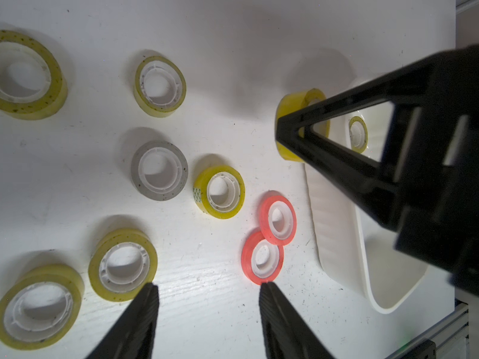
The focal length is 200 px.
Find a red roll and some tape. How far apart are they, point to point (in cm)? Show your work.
Red roll: at (260, 274), depth ≈ 22.0 cm
Tape: at (39, 306), depth ≈ 14.3 cm
Offset in the image plane ≈ 17.7 cm
Depth offset = 22.0 - 14.3 = 7.7 cm
Distance = √(offset in the image plane² + depth offset²) = √(17.7² + 7.7²) = 19.3 cm
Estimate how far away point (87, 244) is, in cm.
15.6
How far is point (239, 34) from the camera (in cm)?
21.7
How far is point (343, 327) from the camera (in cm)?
29.2
